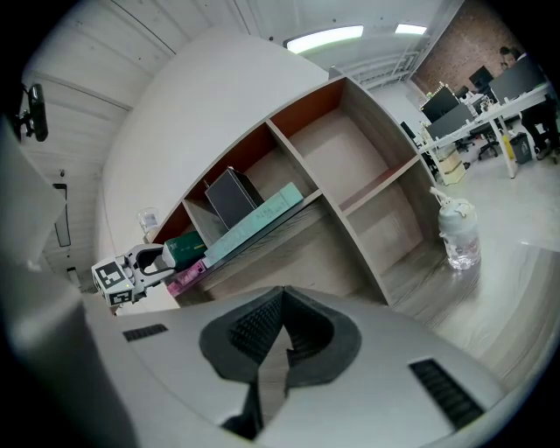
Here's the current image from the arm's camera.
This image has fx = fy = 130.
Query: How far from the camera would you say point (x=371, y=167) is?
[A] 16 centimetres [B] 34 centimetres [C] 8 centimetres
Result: [B]
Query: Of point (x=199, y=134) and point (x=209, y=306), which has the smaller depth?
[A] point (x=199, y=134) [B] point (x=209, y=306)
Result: [B]
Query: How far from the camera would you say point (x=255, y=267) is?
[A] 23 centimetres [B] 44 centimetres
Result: [B]
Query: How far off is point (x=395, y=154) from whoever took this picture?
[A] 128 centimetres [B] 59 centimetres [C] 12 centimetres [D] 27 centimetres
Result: [D]
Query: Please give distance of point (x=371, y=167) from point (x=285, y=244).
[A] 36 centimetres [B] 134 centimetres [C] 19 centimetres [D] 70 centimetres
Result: [A]
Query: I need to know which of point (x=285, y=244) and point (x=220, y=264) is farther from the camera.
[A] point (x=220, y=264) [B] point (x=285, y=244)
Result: [B]
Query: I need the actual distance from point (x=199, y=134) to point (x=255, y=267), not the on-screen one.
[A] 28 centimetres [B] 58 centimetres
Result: [B]
